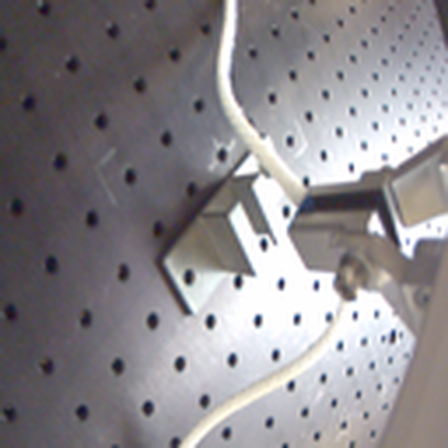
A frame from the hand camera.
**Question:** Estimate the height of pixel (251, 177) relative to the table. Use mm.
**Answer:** 21

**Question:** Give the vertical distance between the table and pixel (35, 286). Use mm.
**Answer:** 0

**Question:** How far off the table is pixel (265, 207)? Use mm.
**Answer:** 28

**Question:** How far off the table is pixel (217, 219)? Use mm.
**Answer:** 18

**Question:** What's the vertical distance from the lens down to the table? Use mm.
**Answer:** 165

